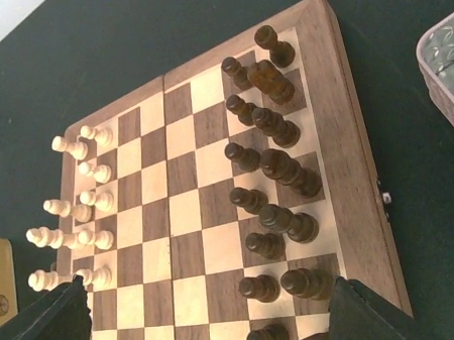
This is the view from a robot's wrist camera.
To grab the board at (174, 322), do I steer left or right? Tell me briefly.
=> Left, that's it.
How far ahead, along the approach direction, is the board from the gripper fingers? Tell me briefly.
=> Estimated 12.2 cm.
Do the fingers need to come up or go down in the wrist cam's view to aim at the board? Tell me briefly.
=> Down, toward the board.
